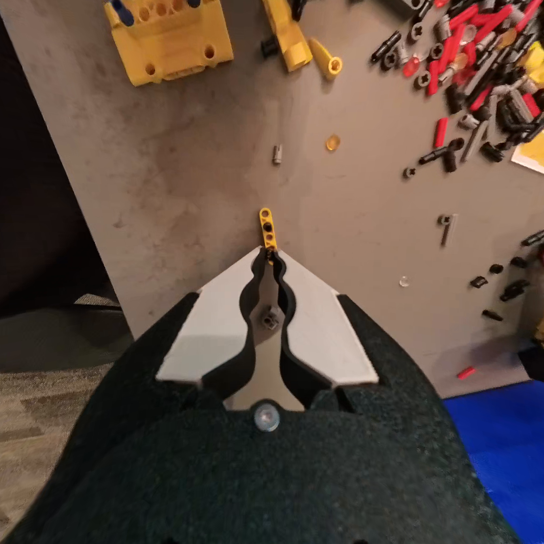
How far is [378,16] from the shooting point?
125 mm

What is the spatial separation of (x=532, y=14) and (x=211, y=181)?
204mm

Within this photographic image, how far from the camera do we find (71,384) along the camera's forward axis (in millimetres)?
1089

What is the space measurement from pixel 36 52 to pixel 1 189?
0.077m

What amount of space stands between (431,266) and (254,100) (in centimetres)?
17.4

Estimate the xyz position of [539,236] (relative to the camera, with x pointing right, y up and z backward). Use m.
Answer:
(0.202, 0.027, -0.173)

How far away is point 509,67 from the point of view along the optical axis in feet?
0.430

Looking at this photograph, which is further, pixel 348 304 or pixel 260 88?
pixel 260 88

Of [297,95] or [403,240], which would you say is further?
[403,240]

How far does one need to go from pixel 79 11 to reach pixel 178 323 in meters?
0.167

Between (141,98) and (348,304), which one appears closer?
(348,304)

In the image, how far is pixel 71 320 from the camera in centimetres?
26.9

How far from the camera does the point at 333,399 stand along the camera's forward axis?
5.9 centimetres

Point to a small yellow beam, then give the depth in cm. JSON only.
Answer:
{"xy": [267, 228], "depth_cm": 15.6}

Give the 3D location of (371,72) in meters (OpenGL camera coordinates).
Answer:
(0.059, 0.117, -0.134)

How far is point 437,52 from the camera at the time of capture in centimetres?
13.2

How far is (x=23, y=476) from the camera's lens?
1.280 m

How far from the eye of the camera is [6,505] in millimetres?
1355

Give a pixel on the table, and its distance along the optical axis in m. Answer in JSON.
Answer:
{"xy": [191, 176], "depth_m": 0.146}
